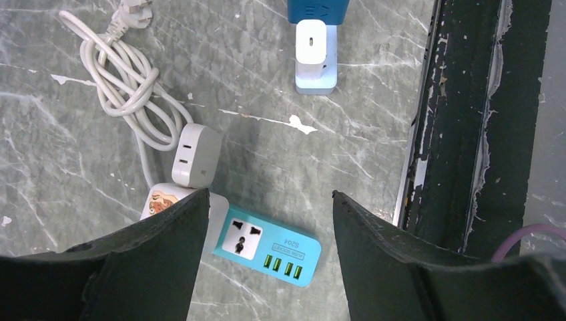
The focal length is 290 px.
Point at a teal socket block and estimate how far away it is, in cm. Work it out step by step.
Pixel: (269, 247)
Opposite edges: (260, 271), (278, 223)
Span in the image = √((278 − 260)² + (271 − 223)²) = 51 px
Real span ≈ 5.0 cm
Depth = focal length × real span ÷ span in the image = 290 × 5.0 ÷ 51 = 28.4 cm
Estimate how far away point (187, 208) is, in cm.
11.5
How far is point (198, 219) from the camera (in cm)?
13.0
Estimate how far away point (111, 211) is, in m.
0.329
